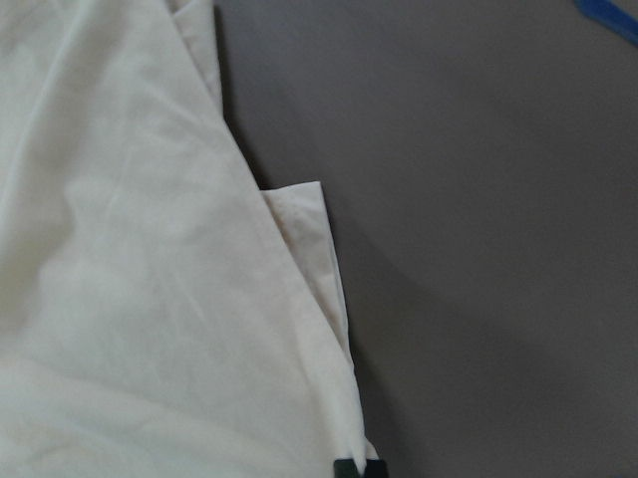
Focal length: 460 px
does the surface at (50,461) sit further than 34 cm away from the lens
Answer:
No.
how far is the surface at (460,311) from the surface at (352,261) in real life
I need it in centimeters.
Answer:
About 4.7 cm apart.
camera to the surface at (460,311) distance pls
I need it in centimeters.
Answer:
Looks like 18.4 cm.
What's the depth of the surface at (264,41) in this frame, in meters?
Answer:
The depth is 0.196 m.
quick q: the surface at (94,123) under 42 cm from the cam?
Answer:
Yes.
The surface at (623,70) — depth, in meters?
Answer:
Around 0.169 m.
